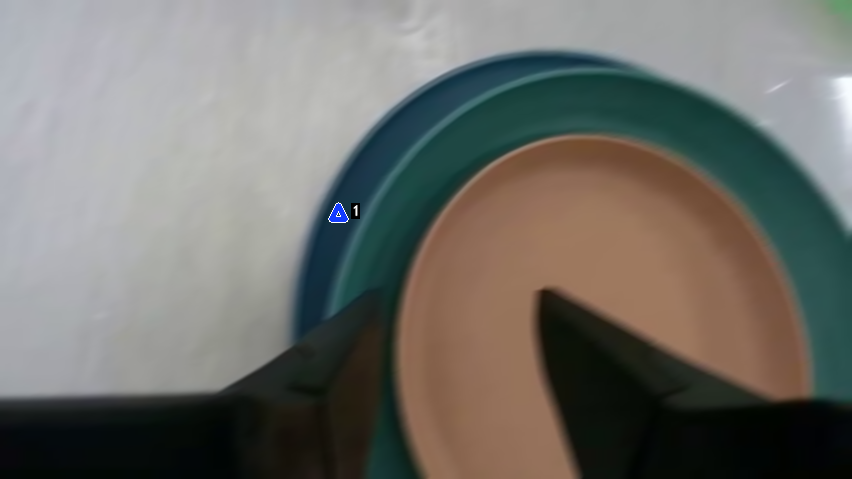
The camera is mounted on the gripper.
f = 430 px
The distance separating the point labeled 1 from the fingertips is 3.5 inches.
